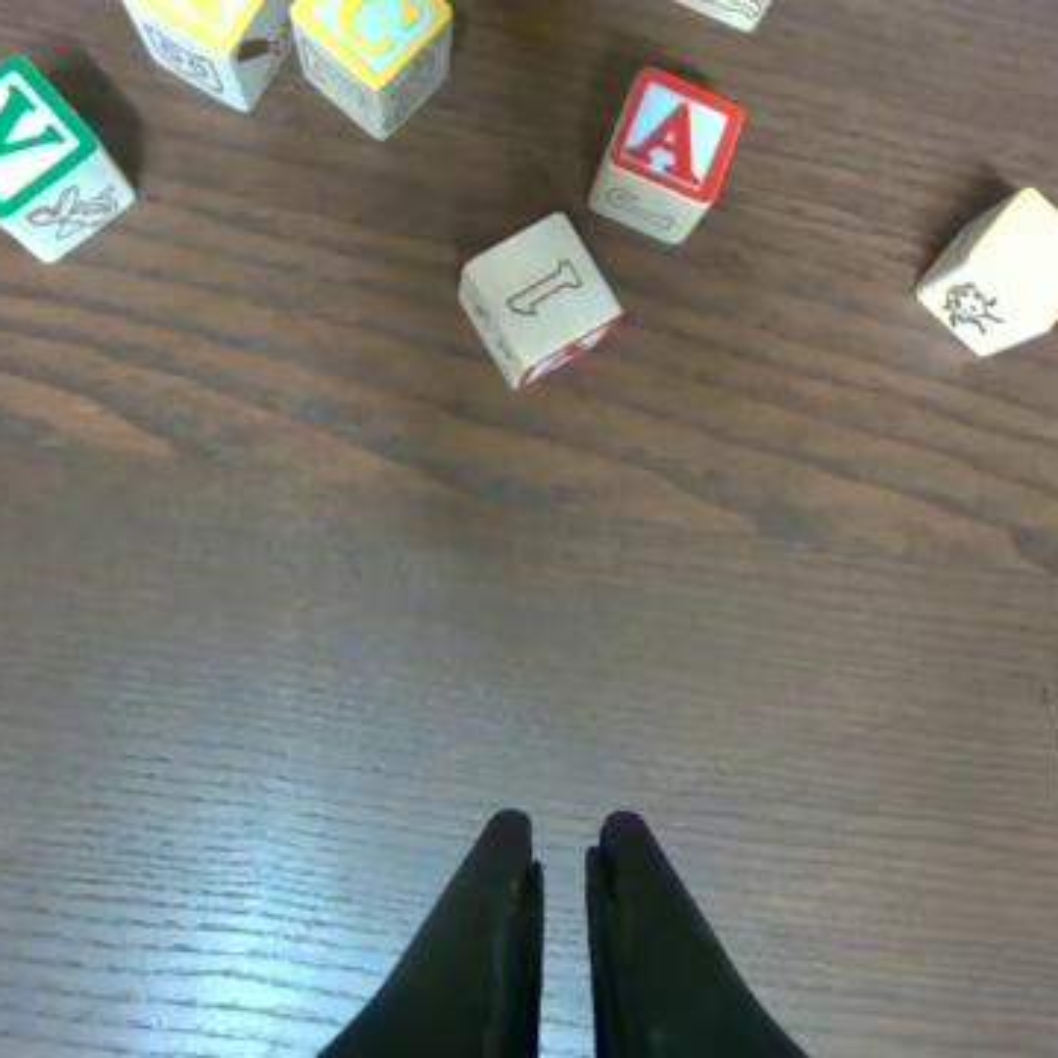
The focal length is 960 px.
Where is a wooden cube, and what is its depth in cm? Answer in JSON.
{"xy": [677, 130], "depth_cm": 24.3}
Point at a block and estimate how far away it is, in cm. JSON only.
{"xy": [4, 133], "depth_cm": 21.9}
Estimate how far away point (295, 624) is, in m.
0.253
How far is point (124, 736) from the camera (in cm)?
24.5
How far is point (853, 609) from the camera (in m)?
0.275
